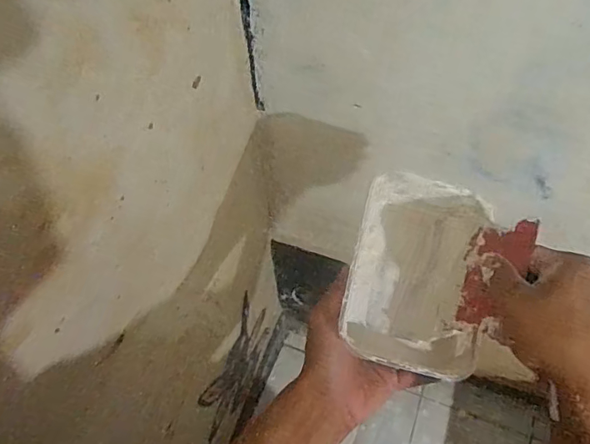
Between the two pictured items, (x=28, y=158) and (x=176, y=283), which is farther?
(x=176, y=283)

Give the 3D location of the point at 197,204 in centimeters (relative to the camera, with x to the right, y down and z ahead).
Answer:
(-11.7, -2.1, 59.0)

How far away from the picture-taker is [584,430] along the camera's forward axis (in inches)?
11.51

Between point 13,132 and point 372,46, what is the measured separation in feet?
1.198

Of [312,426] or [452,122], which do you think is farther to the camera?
[452,122]

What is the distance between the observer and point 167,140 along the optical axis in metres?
0.469

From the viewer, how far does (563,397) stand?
0.308m

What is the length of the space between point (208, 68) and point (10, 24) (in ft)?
0.827

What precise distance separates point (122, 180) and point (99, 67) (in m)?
0.101

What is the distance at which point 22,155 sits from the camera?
0.302 metres

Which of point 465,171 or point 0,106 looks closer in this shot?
point 0,106

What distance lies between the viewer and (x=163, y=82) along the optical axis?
0.430m

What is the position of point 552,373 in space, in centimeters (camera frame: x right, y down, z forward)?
(16.4, 9.7, 31.4)

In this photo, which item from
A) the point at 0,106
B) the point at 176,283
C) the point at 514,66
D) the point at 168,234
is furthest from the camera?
the point at 176,283

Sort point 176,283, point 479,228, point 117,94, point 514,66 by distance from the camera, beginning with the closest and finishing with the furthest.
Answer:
point 117,94 < point 479,228 < point 514,66 < point 176,283

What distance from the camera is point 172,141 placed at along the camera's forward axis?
479mm

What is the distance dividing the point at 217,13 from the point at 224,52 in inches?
1.88

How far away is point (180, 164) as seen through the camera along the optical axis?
1.675 ft

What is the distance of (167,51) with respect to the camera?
419 millimetres

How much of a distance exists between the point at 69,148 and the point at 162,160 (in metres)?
0.136

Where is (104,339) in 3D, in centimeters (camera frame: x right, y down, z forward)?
(-18.3, 11.2, 47.2)

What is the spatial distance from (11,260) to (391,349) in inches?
11.91

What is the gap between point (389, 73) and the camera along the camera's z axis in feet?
1.801
